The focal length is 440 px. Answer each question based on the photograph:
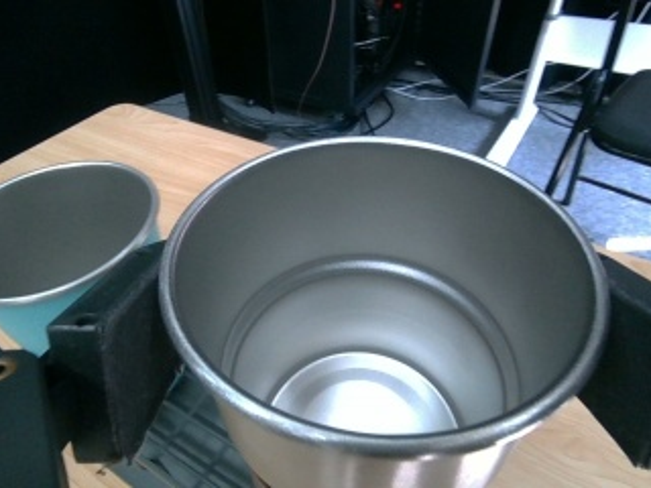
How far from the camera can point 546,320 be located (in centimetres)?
8.8

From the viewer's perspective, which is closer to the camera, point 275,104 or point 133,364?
point 133,364

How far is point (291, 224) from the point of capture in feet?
0.353

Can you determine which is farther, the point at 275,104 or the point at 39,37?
the point at 275,104

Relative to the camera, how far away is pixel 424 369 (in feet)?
0.415

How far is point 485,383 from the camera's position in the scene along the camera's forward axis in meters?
0.105

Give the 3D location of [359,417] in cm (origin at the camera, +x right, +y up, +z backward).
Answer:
(0.9, -4.6, -11.7)

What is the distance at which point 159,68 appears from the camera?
5.157 ft

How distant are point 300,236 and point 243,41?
171.8 centimetres

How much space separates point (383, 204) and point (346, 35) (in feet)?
4.990

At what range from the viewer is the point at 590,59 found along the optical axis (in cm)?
146.3

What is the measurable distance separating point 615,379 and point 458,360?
46mm

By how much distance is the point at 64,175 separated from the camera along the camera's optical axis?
207mm

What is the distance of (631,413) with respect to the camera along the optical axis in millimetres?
70

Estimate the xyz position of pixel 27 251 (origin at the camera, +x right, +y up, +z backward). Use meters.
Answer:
(-0.143, -0.003, -0.208)

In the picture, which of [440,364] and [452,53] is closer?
[440,364]

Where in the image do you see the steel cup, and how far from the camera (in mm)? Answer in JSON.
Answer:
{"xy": [383, 306], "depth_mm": 127}

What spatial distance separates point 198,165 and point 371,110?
1.480 m
